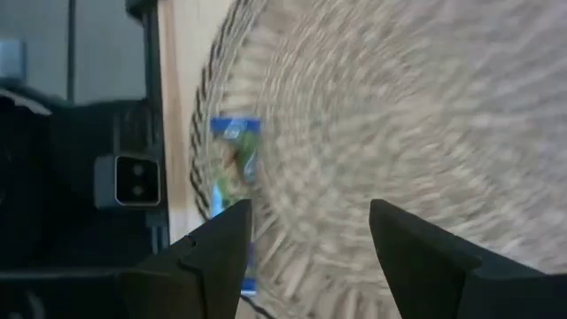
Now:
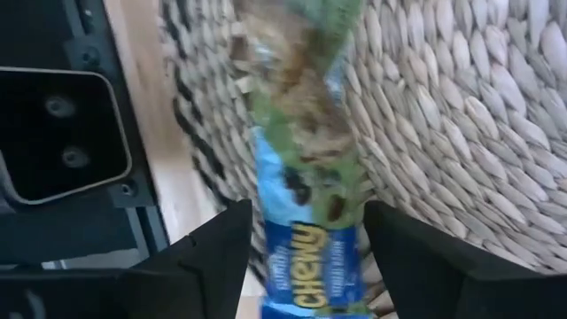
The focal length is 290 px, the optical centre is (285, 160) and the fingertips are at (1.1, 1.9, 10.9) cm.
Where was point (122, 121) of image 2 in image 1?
[160, 181]
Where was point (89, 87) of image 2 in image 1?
[150, 164]
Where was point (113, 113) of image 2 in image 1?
[157, 177]
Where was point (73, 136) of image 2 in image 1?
[139, 181]
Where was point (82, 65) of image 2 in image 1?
[149, 157]
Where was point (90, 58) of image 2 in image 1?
[153, 154]
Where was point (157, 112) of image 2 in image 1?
[177, 181]
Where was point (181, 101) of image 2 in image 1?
[193, 174]
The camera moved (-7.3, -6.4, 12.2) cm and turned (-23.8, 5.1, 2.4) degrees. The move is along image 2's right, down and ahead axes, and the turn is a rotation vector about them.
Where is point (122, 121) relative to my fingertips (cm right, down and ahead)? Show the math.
Same point in image 1: (160, 181)
Lens distortion: small
Without the rotation = (160, 181) rotated by (23.8, -5.1, -2.4) degrees = (118, 61)
Parallax in y = 61 − 121 = -60 px
Pixels from centre = 61 − 160 = -99 px
Depth = (focal length × move down − pixels from centre × move ahead) / parallax = (290 × (-6.4) − (-99) × 12.2) / (-60) = (-1856 − (-1207.8)) / (-60) = -648.2 / (-60) = 10.8 cm
Right of the camera = (x − centre x) × depth / focal length = (122 − 285) × 10.8 / 290 = -6.1 cm
Down from the camera = (y − centre y) × depth / focal length = (121 − 160) × 10.8 / 290 = -1.5 cm
Offset = (right, down, depth) − fingertips = (-6.1, -1.5, 10.8) − (1.1, 1.9, 10.9) = (-7.2, -3.4, -0.1) cm
Would closing now pinch that exact spot? no
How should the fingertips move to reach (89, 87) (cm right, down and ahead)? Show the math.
Same point in image 1: (150, 164)
Lens distortion: small
Without the rotation = (150, 164) rotated by (23.8, -5.1, -2.4) degrees = (101, 41)
Parallax in y = 41 − 87 = -46 px
Pixels from centre = 41 − 160 = -119 px
Depth = (focal length × move down − pixels from centre × move ahead) / parallax = (290 × (-6.4) − (-119) × 12.2) / (-46) = (-1856 − (-1451.8)) / (-46) = -404.2 / (-46) = 8.8 cm
Right of the camera = (x − centre x) × depth / focal length = (89 − 285) × 8.8 / 290 = -5.9 cm
Down from the camera = (y − centre y) × depth / focal length = (87 − 160) × 8.8 / 290 = -2.2 cm
Offset = (right, down, depth) − fingertips = (-5.9, -2.2, 8.8) − (1.1, 1.9, 10.9) = (-7.0, -4.1, -2.1) cm
Would closing now pinch that exact spot? no
